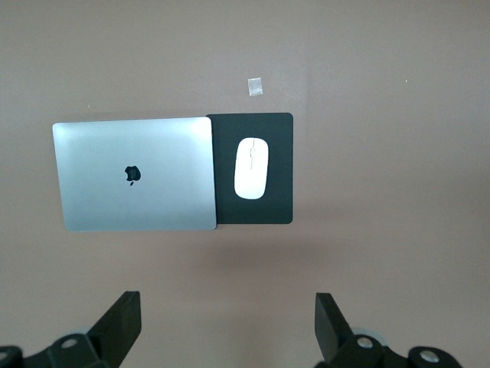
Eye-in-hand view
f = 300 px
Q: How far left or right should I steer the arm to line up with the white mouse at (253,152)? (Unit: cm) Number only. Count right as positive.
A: +2.0
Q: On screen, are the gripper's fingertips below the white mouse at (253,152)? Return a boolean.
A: True
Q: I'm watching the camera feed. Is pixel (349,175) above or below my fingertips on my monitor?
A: Above
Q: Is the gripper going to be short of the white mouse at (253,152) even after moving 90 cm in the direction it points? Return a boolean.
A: False
